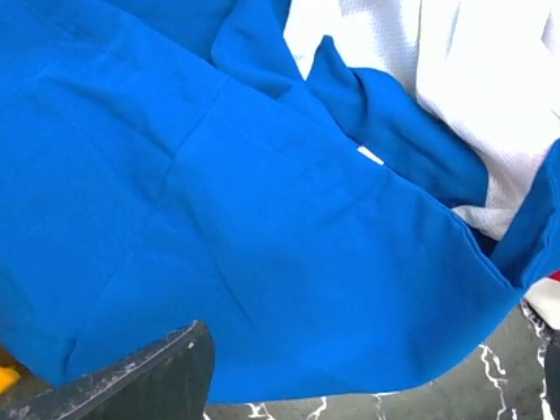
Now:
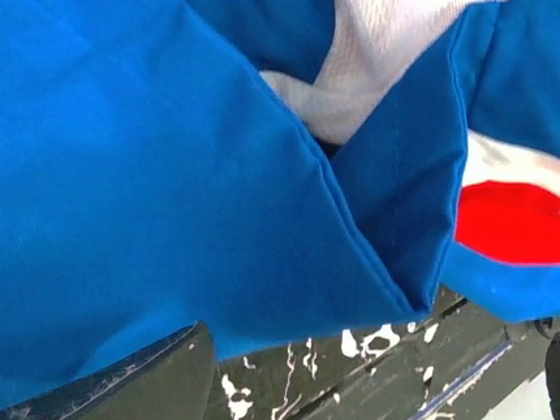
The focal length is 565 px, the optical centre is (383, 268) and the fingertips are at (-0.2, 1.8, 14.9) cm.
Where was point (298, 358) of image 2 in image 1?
out of view
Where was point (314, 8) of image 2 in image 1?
[475, 167]
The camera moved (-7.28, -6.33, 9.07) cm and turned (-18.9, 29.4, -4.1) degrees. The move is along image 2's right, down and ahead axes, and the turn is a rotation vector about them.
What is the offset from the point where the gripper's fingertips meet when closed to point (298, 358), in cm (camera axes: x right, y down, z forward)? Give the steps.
Match in image 1: out of view, so can't triangulate
Depth ≈ 26.5 cm
Right of the camera = (x − centre x) × depth ÷ focal length = (298 − 383) × 26.5 ÷ 565 = -4.0 cm
Down from the camera = (y − centre y) × depth ÷ focal length = (358 − 268) × 26.5 ÷ 565 = 4.2 cm
Offset = (right, down, depth) − fingertips = (-4.0, 4.2, 26.5) − (-0.2, 1.8, 14.9) = (-3.8, 2.4, 11.6) cm
Would the fingertips close on that exact spot? no
